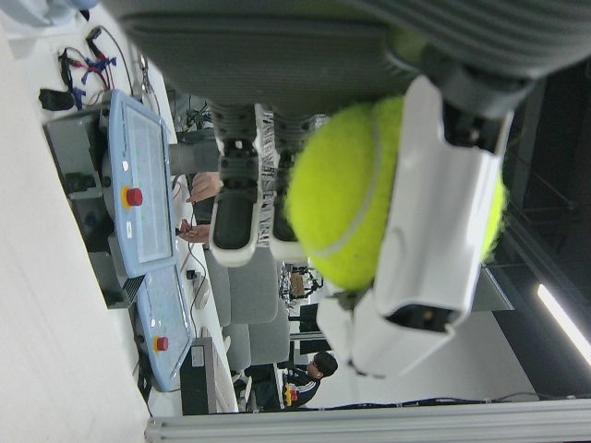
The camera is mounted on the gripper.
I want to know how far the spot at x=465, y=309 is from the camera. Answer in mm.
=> 79 millimetres
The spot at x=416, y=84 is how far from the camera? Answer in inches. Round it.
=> 3 inches
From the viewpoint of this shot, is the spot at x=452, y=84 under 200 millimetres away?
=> yes
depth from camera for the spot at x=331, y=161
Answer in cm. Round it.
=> 10 centimetres
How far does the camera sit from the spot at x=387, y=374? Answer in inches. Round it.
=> 4 inches
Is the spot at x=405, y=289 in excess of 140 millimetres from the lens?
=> no
